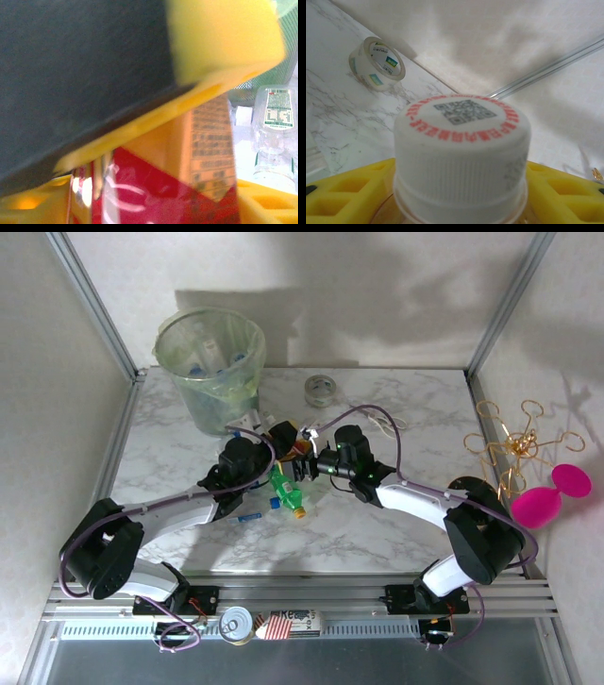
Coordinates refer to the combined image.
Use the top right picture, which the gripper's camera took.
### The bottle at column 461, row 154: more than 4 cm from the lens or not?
yes

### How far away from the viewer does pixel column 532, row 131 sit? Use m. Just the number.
0.695

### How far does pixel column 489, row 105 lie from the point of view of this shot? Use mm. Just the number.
80

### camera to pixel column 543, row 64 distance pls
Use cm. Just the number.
71.2

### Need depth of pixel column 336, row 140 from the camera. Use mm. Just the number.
265

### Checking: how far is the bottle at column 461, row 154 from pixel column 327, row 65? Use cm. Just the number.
34.7

